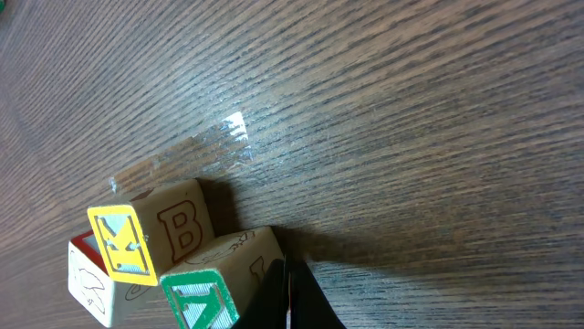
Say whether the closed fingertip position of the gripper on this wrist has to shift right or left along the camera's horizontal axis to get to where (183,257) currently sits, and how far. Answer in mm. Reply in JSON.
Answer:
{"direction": "left", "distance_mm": 38}

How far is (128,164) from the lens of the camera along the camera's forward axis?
140 mm

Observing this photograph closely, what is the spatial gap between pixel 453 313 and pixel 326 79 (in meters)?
0.078

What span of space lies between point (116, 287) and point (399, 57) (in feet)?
0.423

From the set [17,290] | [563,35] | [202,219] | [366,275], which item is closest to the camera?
[563,35]

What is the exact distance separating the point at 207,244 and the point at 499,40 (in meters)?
0.111

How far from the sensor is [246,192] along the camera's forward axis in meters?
0.110

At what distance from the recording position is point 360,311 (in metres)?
0.100

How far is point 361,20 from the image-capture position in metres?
0.079

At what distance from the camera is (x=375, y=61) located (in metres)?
0.080

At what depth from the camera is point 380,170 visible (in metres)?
0.086

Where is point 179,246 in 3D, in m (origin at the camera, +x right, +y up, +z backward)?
(-0.039, -0.030, -0.106)

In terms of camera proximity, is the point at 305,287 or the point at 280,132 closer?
the point at 305,287

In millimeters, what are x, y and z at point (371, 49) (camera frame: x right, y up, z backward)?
(22, 31, -79)

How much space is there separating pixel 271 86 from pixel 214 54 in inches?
0.99

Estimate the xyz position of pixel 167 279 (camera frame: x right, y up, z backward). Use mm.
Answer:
(-39, -37, -96)

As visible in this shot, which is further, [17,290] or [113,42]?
[17,290]

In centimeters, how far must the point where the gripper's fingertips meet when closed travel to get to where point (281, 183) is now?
2.9

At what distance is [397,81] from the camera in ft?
0.257

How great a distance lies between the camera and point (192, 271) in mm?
90

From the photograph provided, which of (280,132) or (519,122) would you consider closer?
(519,122)

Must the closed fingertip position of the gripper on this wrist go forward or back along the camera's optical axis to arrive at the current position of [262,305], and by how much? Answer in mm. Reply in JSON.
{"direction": "back", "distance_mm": 31}

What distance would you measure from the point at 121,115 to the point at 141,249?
0.222ft

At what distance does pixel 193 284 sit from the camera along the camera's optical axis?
0.091 metres

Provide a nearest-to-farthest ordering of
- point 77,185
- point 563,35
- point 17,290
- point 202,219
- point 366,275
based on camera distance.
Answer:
point 563,35
point 366,275
point 202,219
point 77,185
point 17,290

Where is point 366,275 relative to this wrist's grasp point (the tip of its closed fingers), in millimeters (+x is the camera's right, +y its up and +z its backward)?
(25, -1, -1)
